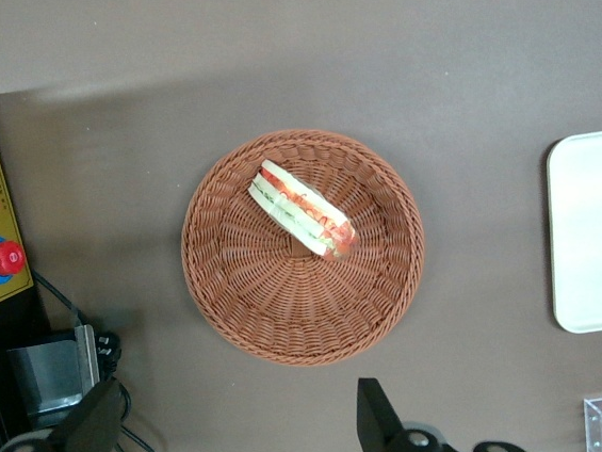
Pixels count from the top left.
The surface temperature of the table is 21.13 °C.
[request] What's farther from the viewpoint: the basket at (x=274, y=312) or pixel (x=331, y=219)?
[reply] basket at (x=274, y=312)
[request] Does the gap between the lens and pixel (x=245, y=74) exceed 1000 mm? Reply YES or NO.
[reply] NO
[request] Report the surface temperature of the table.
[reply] The table's surface temperature is 21.13 °C.
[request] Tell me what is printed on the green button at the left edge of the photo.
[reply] The button at the left edge is red, not green, and no printing can be made out on it.
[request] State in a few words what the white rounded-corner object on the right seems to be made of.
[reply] Smooth white plastic
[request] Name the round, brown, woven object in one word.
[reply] Basket
